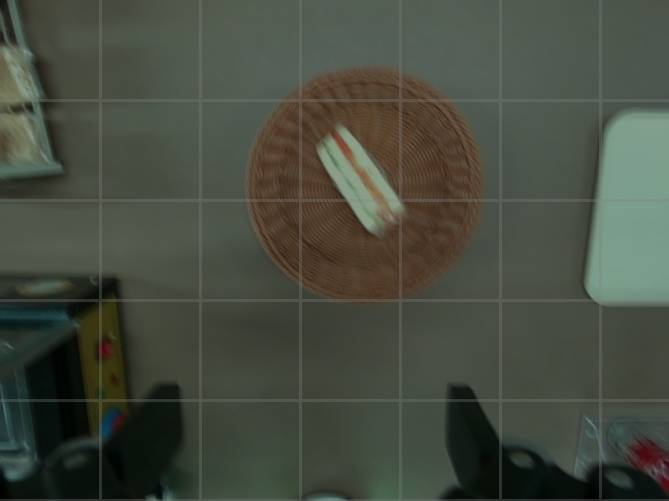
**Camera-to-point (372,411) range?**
27.2 inches

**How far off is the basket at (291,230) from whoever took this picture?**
24.0 inches

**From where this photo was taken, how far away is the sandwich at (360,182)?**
20.2 inches

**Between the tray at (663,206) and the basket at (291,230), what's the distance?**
20.1 inches

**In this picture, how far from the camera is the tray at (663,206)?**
23.6 inches

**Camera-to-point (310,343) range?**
26.3 inches

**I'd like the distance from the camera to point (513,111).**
22.9 inches

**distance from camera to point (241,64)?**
22.9 inches

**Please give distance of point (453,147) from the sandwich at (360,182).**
5.4 inches

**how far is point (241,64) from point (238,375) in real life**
17.3 inches

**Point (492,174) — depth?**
23.7 inches

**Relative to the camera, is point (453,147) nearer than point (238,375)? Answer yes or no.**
yes

